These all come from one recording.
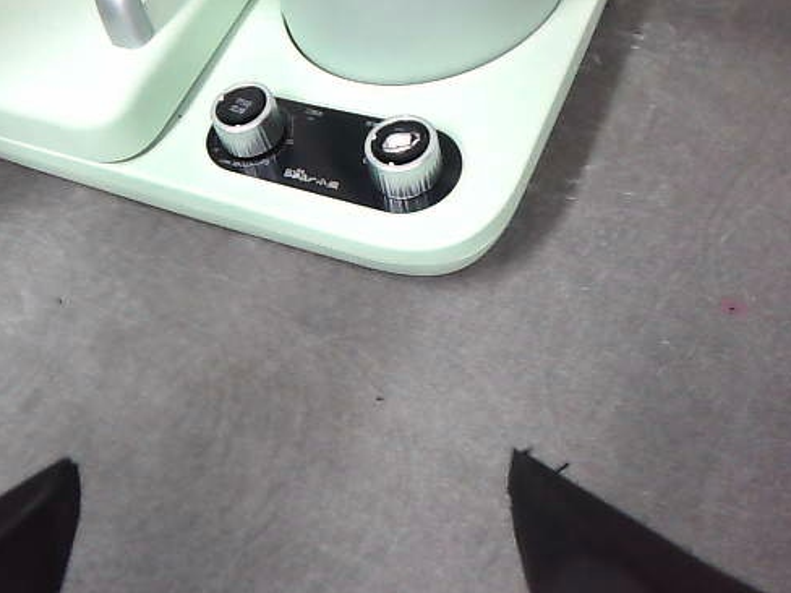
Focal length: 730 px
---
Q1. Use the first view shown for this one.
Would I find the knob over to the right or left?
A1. Left

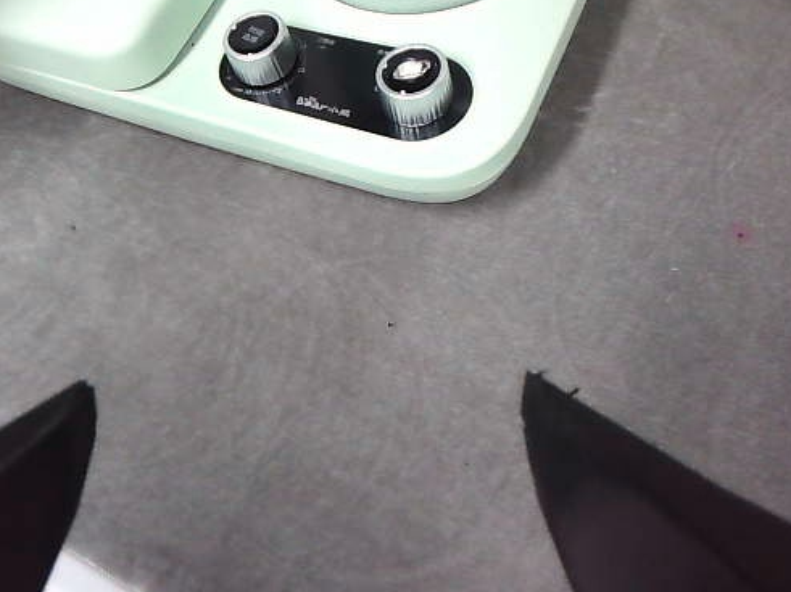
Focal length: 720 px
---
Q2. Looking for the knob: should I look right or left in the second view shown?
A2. Left

